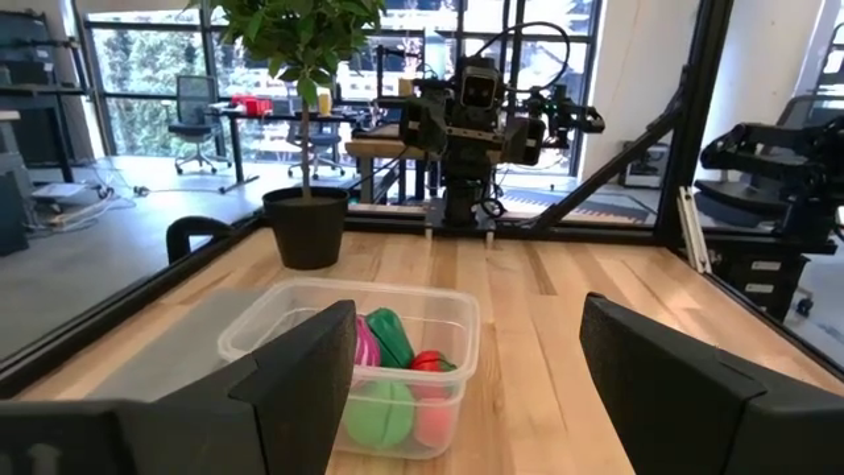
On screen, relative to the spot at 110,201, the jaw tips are lower.
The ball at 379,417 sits 19.7 centimetres from the gripper's fingertips.
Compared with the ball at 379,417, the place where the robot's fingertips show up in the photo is higher.
